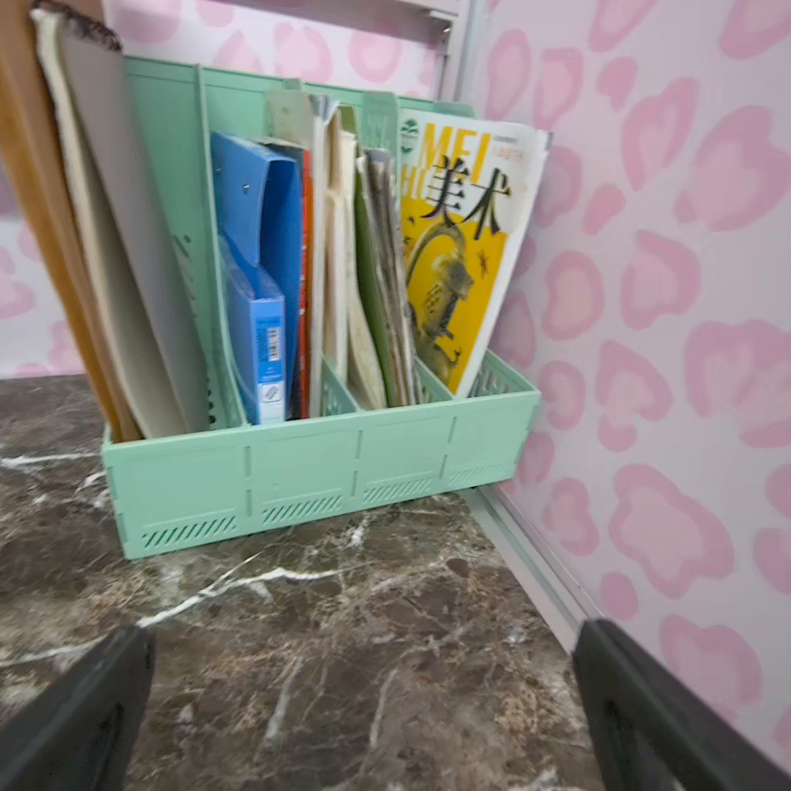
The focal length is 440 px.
To be in line with the mint-green file organizer at (319, 472), the fingertips should slide 3.1 cm to the left.
Only counting the approach direction, the mint-green file organizer at (319, 472) is forward of the fingertip plane by 20.4 cm.
